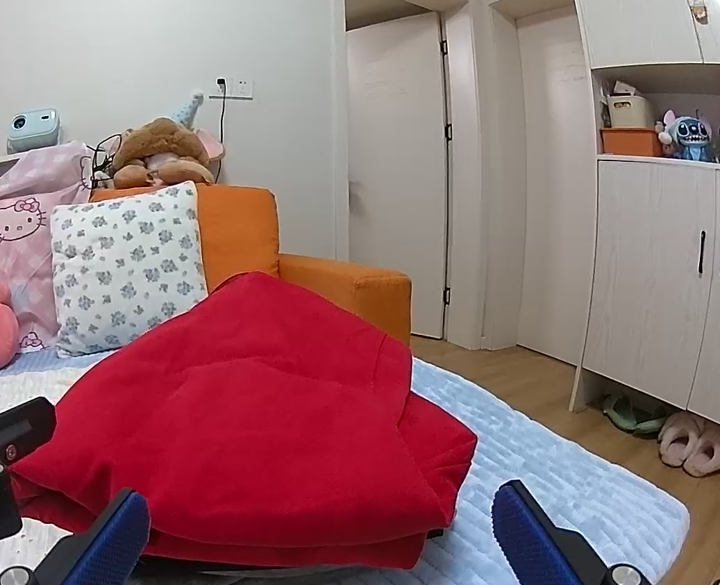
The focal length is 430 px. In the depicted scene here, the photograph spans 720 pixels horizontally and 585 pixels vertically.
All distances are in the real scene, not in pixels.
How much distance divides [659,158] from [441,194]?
4.385 feet

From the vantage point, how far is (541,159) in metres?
2.095

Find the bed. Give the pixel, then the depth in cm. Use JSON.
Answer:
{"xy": [565, 513], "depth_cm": 30.6}

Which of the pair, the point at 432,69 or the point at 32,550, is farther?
the point at 432,69

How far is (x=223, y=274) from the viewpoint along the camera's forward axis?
115.3cm

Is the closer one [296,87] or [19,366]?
[19,366]

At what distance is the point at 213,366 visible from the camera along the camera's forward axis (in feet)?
1.002

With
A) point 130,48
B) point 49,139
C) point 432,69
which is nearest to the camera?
point 49,139

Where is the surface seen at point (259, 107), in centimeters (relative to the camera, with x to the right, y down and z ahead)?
(-36.7, -72.8, 151.0)

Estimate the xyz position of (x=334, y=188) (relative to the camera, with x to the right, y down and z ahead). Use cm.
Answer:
(-10.0, -43.4, 173.7)

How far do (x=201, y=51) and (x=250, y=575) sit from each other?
1.680 meters

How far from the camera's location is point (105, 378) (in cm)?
26.3

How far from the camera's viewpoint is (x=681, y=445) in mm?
1106

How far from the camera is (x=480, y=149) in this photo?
2.068 m

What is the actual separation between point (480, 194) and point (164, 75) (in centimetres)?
157.3

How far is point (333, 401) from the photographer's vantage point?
0.254 meters

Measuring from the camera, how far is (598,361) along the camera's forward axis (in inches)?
56.20

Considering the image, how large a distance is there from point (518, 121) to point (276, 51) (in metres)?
1.339
